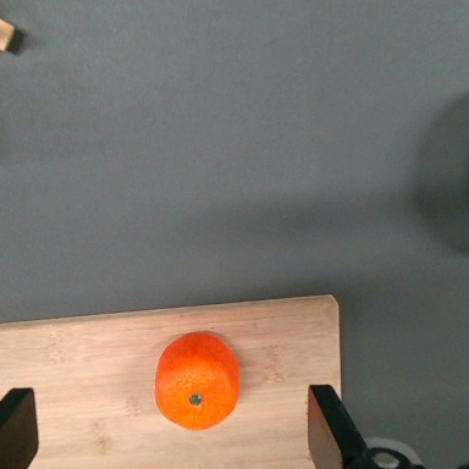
Left or right: where is the cutting board at [101, 429] relative to the jaws?
left
Would the hand remain short of the cutting board at [101, 429] following a 170 millimeters forward move along its axis? Yes or no?
yes
To aim the TCP right at the cutting board at [101, 429], is that up or down in the image?
down
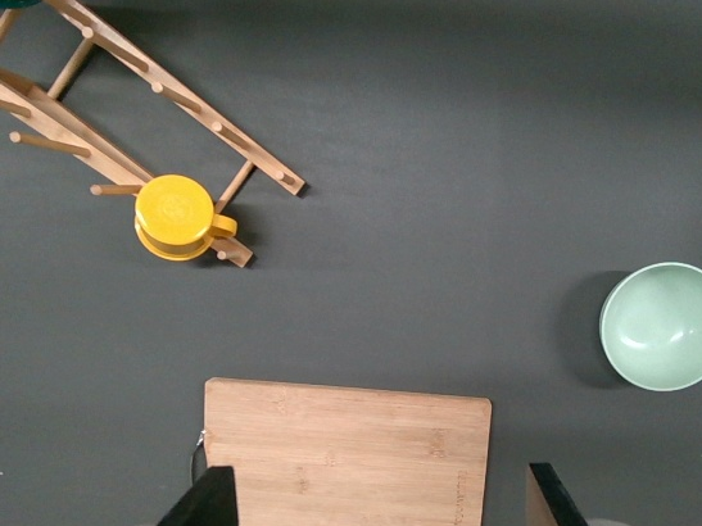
Left or right: where is the board at [347, 481] relative to the jaws?
left
Would the hand remain short of the board at [347, 481] following a 200 millimeters forward move along its axis? Yes or no?
yes
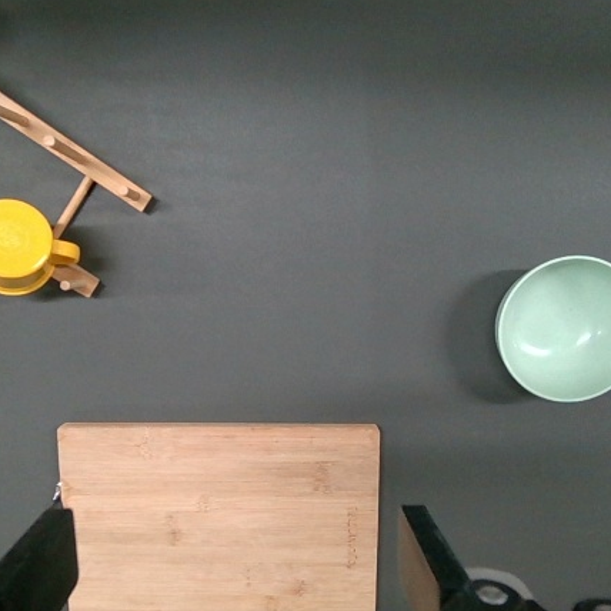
Left or right: where is the board at [220, 527] relative to the jaws?
left
Would the hand remain short of the board at [220, 527] following a 200 millimeters forward move along its axis? Yes or no?
yes
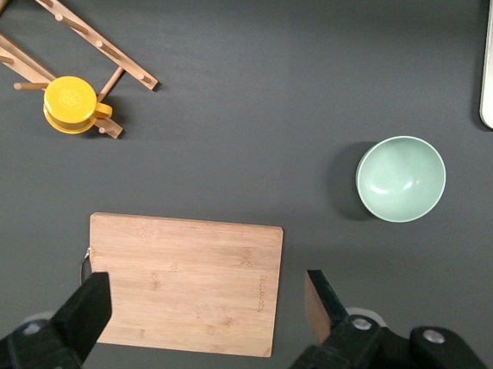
Left or right: where is the board at [186, 283] relative to the jaws?
left
Would the hand remain short of the board at [186, 283] following a 900 millimeters forward move along its axis? Yes or no?
no
